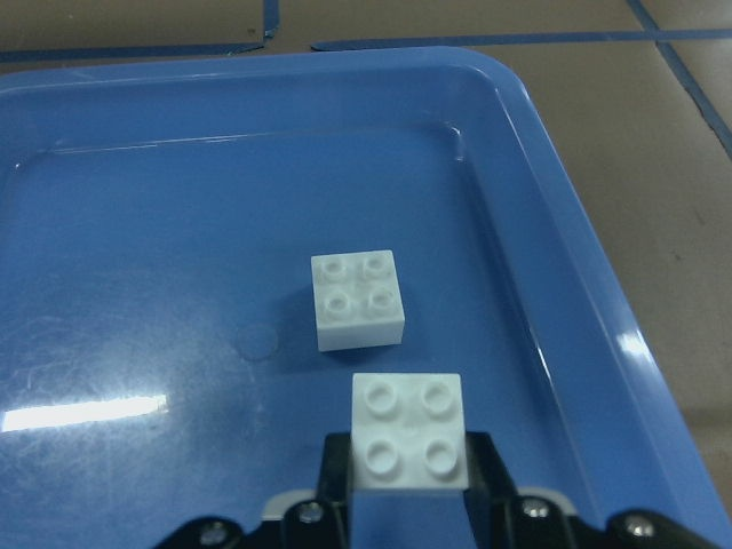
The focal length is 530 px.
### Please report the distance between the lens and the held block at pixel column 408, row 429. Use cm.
14.6 cm

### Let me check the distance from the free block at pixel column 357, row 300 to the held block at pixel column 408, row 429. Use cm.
6.1 cm

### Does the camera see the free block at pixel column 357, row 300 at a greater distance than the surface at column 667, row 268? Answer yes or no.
no

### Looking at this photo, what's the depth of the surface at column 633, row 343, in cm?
17.6 cm

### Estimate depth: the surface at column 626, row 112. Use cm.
29.2 cm

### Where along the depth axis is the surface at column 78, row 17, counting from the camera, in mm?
322 mm

